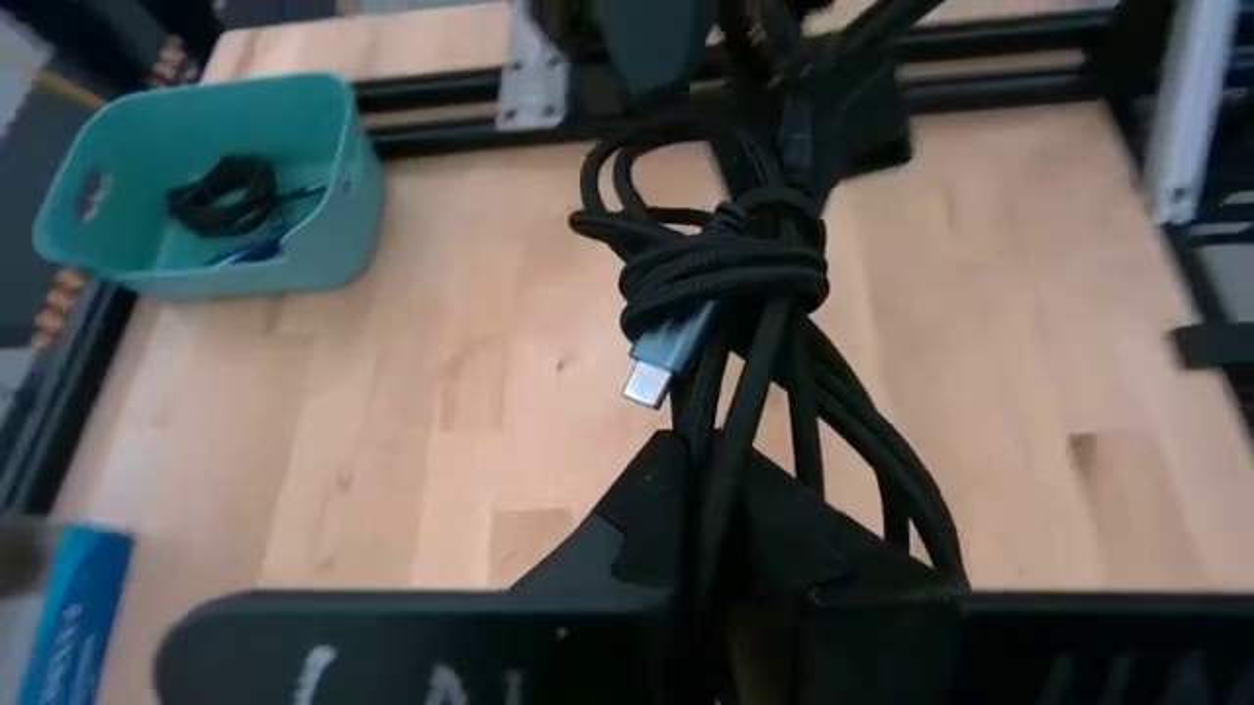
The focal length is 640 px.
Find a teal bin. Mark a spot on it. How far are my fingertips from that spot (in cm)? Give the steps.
Where the fingertips would meet: at (691, 469), depth ≈ 11.0 cm
Teal bin: at (153, 140), depth ≈ 47.0 cm
Forward = object depth − fingertip depth = 47.0 − 11.0 = 36.0 cm
Right of the fingertips ≈ -36.9 cm
Down from the fingertips ≈ -18.3 cm
Distance = √(forward² + right² + down²) = √(36.0² + (-36.9)² + (-18.3)²) = 54.7 cm
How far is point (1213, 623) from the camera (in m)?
0.035
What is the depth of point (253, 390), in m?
0.427
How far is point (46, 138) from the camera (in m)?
1.866
